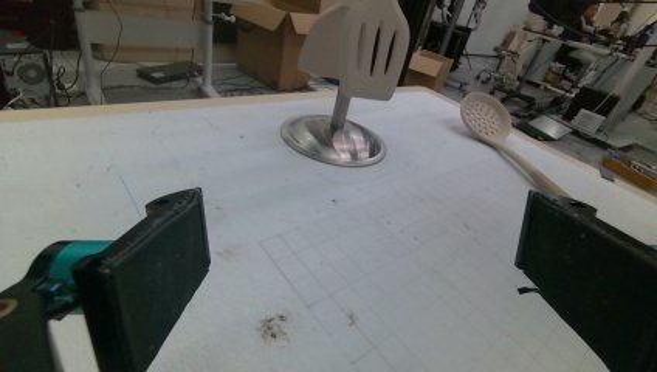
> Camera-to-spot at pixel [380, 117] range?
23.3in
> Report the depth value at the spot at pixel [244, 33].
93.4in
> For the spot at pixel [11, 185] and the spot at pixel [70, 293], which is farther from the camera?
the spot at pixel [11, 185]
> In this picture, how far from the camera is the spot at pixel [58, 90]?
65.8in
